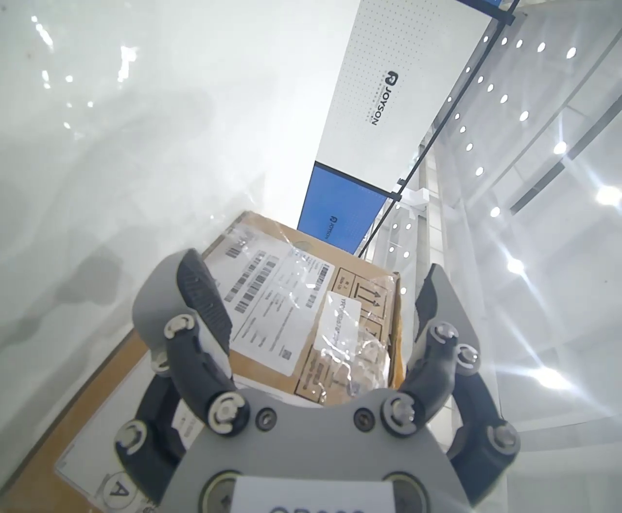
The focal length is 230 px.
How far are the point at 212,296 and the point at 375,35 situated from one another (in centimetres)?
221.5

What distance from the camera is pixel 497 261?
5021 mm

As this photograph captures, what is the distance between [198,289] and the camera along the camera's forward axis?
0.323 ft

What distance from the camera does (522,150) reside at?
521.5 cm

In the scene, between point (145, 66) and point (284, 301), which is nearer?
point (145, 66)

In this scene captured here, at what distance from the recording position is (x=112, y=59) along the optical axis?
0.218ft

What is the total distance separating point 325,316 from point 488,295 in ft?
19.887

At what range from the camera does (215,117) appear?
0.414ft

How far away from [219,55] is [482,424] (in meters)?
0.182

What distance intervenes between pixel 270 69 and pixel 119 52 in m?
0.112

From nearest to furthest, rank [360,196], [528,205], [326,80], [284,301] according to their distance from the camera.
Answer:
1. [284,301]
2. [326,80]
3. [360,196]
4. [528,205]

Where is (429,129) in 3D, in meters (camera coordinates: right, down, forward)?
(0.999, -1.131, 2.031)

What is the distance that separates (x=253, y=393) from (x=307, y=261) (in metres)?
0.155

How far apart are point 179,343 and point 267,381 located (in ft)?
0.307

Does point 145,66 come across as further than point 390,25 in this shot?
No

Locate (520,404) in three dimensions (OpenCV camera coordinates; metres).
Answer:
(3.545, 2.589, 3.748)

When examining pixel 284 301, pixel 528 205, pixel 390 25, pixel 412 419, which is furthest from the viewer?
pixel 528 205

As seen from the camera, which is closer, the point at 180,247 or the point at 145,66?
the point at 145,66

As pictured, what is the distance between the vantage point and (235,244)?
0.202m

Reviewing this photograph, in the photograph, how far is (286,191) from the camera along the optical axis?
322 mm

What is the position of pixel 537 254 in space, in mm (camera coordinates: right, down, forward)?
(4367, -41, 4389)

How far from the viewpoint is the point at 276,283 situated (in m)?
0.191

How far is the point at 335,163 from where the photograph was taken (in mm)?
2323
